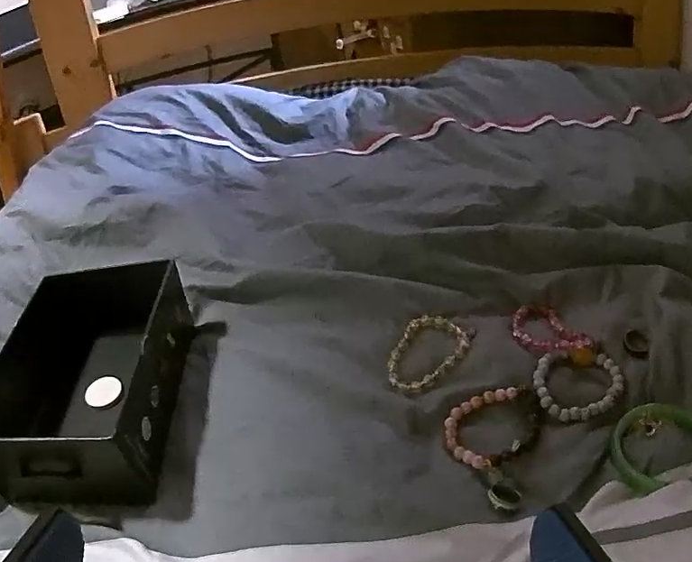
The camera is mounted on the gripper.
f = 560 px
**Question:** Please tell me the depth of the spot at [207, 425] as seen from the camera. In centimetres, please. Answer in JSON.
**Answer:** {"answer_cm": 35}

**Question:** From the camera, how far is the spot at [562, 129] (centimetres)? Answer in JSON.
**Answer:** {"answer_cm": 63}

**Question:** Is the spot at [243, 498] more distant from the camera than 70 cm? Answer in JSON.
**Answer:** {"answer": false}

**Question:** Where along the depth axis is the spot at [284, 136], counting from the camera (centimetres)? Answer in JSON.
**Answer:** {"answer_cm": 69}

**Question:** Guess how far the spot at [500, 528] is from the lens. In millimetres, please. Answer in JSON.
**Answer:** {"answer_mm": 266}

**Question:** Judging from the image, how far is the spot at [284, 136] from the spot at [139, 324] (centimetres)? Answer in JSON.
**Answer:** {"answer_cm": 35}

